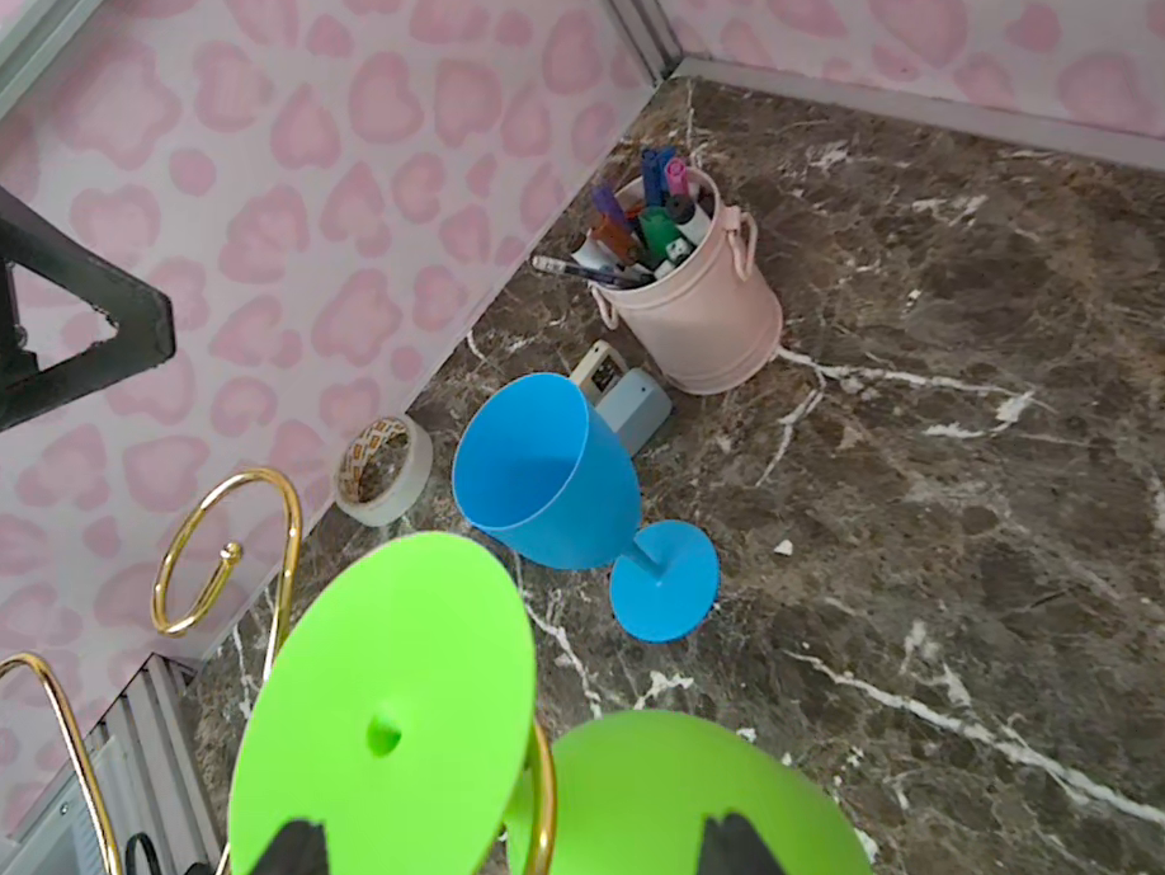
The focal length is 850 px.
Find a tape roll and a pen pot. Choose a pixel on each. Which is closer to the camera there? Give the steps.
Tape roll: at (381, 509), depth ≈ 70.2 cm
Pen pot: at (703, 319), depth ≈ 53.2 cm
Comparison: 53.2 < 70.2
Answer: pen pot
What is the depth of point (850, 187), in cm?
60.9
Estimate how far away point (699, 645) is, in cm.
50.2
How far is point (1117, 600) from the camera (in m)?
0.40
